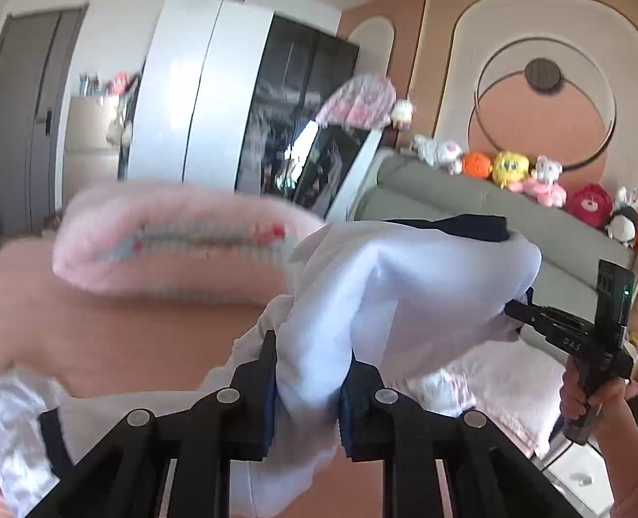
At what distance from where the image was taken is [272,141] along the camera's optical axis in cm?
197.8

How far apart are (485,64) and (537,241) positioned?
3.202ft

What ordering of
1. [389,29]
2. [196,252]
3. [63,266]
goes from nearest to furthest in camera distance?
[63,266] < [196,252] < [389,29]

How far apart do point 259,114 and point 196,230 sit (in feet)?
4.59

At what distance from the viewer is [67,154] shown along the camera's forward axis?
1.30 meters

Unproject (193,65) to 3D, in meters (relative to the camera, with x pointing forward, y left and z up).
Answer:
(1.431, 0.754, 1.205)

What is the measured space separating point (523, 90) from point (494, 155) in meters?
0.40

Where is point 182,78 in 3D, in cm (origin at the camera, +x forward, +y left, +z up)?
(143.3, 81.9, 111.5)

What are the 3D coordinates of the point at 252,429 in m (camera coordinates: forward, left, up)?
(0.068, 0.017, -0.045)

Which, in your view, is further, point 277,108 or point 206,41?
point 277,108

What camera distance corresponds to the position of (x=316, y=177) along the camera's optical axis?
2.24 metres

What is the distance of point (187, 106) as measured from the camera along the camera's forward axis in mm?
1531

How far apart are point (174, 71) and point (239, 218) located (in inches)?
52.36

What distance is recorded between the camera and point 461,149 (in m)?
1.37

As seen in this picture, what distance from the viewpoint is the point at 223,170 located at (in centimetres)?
183.4

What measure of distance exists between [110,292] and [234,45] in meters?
1.68

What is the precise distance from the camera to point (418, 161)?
1.50m

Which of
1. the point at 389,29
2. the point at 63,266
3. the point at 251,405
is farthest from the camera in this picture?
the point at 389,29

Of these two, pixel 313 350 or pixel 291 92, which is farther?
pixel 291 92

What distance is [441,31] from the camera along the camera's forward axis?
1.32 metres

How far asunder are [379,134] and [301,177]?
69.7 cm

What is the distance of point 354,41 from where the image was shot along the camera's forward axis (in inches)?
75.74
